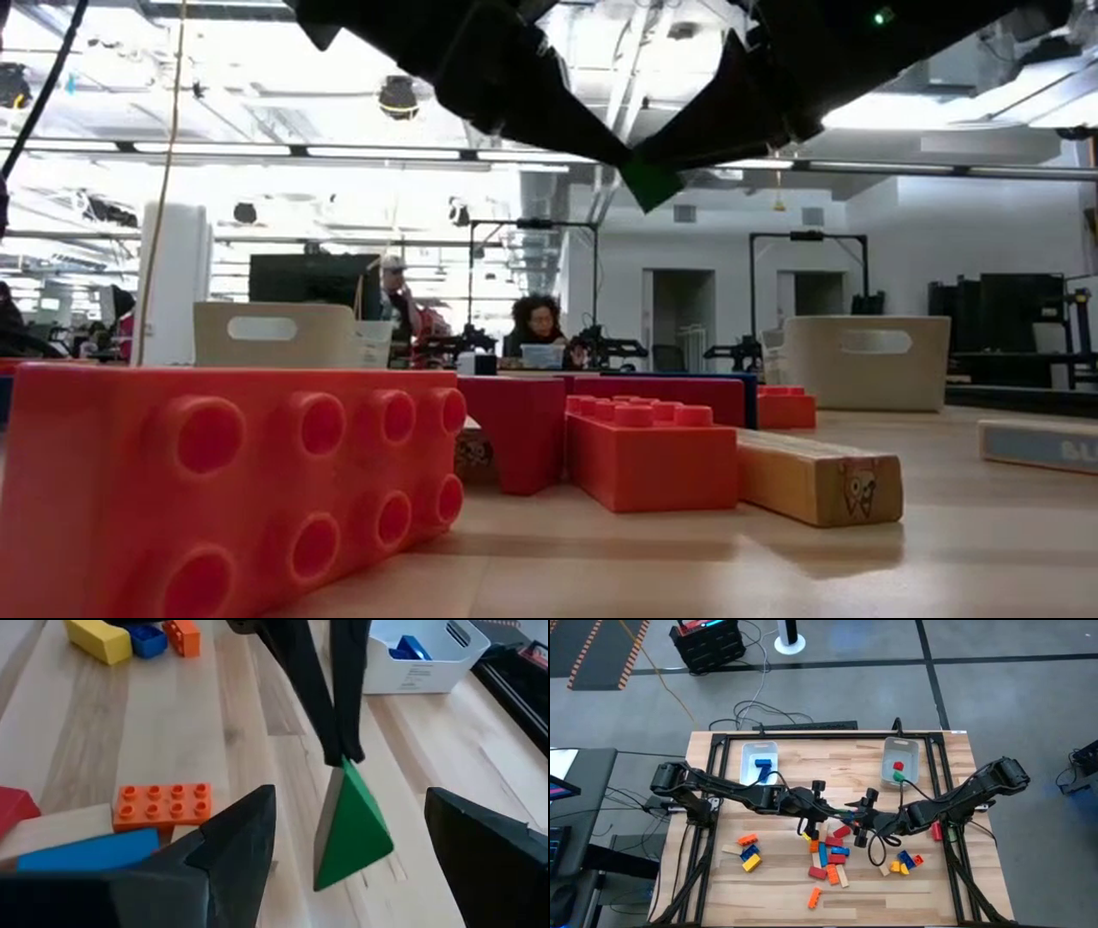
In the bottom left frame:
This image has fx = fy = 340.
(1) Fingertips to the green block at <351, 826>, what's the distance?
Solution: 0.010 meters.
